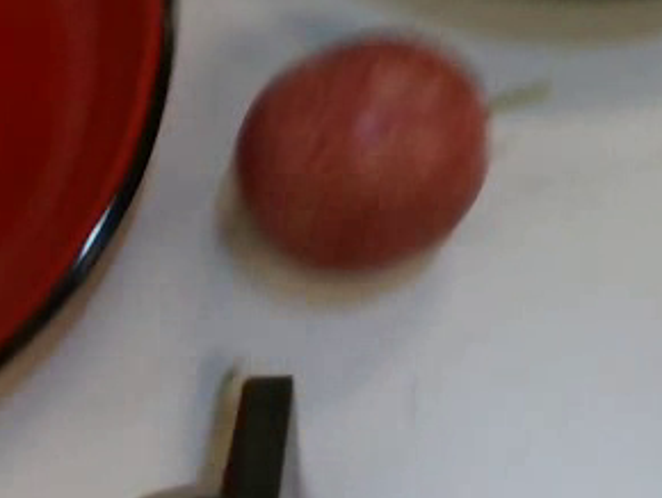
Prompt: Find the distance between the round reddish fruit at (361, 151) and the camera.
Response: 336 mm.

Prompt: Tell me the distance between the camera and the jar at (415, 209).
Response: Can't see any jar.

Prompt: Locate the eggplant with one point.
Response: No eggplant in this image.

